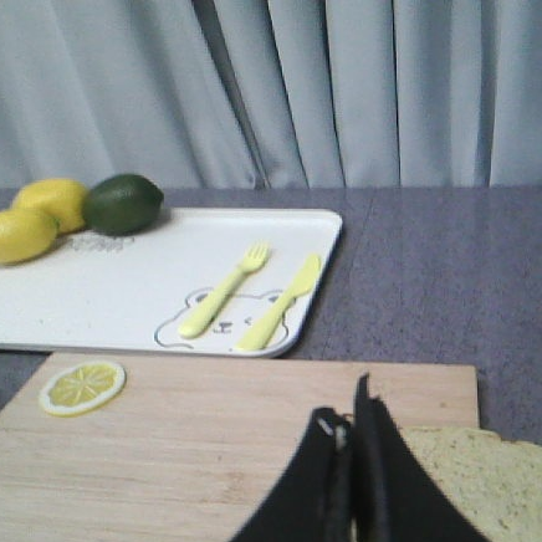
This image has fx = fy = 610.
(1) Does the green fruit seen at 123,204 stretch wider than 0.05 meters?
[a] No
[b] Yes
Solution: b
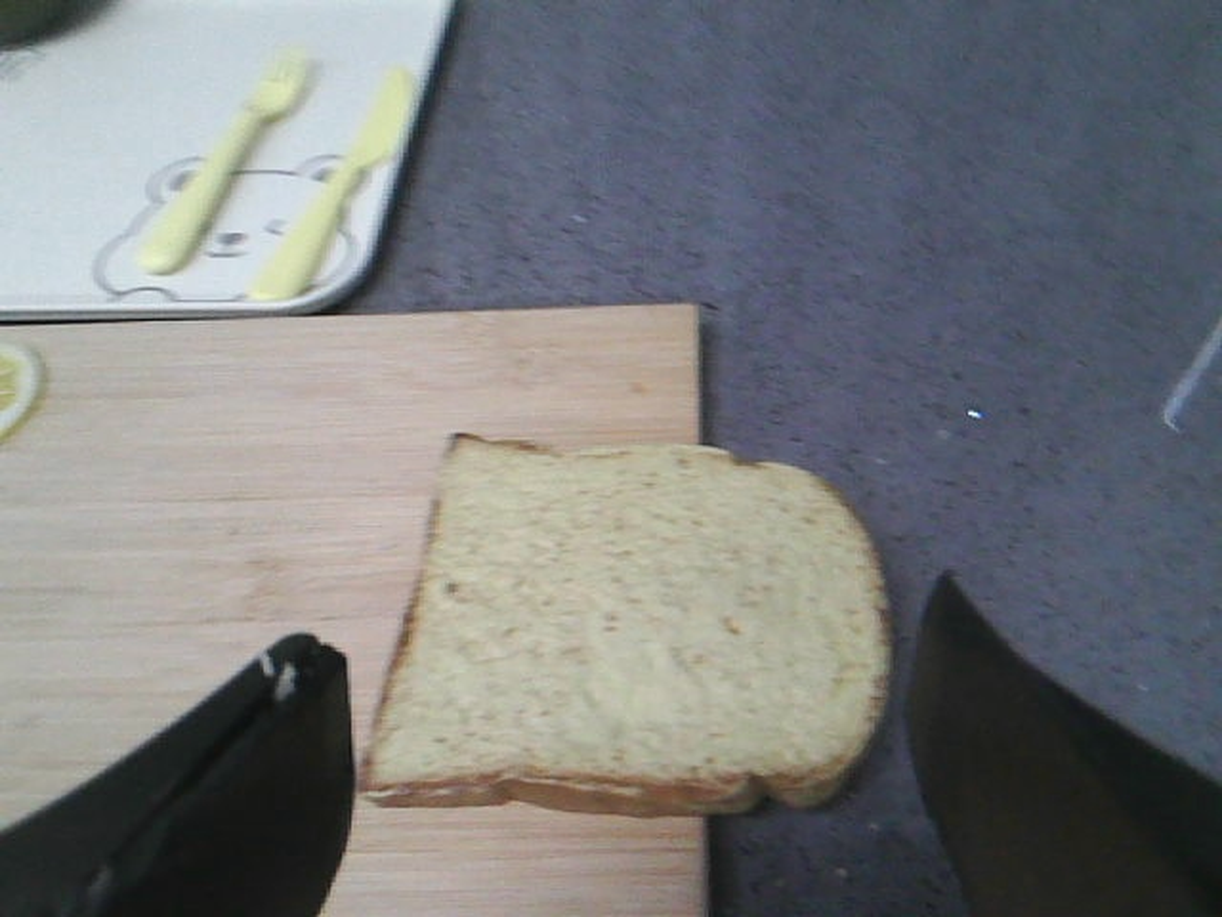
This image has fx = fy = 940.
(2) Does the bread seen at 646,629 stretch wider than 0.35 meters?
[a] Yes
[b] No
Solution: b
